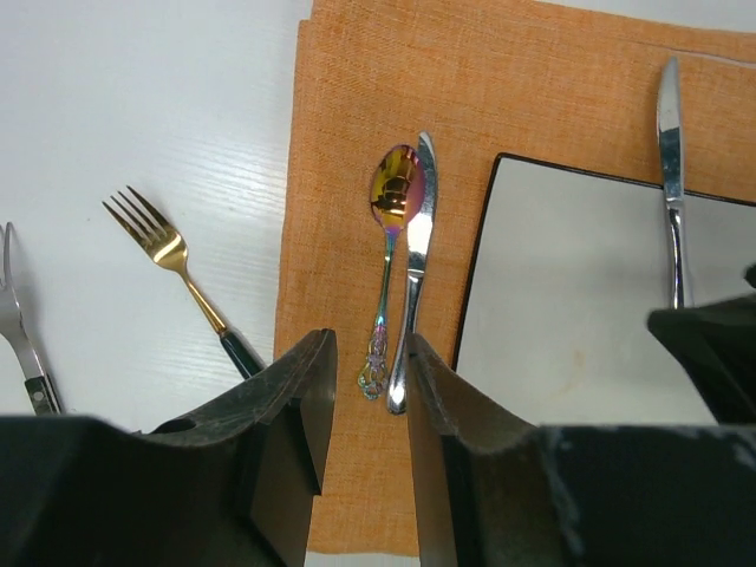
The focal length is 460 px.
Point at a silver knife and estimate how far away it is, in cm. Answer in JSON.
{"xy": [421, 225], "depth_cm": 30.4}
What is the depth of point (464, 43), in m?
0.294
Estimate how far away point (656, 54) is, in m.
0.302
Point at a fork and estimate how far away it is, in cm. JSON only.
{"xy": [145, 223], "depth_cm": 29.4}
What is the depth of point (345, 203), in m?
0.292
